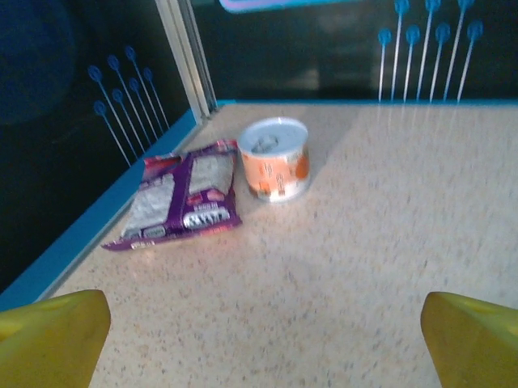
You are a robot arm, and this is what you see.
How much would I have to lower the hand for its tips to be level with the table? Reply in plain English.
The tips are 5.8 inches up.
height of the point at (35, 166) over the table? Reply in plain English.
It's 3.0 inches up.
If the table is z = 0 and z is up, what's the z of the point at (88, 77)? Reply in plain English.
Its height is 5.0 inches.
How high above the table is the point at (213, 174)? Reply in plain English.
Its height is 1.4 inches.
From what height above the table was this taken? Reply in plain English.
The camera is at 9.2 inches.
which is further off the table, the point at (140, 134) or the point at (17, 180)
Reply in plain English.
It's the point at (17, 180).
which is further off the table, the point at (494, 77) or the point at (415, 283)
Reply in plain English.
It's the point at (494, 77).
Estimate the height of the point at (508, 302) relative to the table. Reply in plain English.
Its height is 0.0 inches.
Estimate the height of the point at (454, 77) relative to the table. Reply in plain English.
Its height is 0.9 inches.
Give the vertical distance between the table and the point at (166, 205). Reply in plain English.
Its height is 1.1 inches.
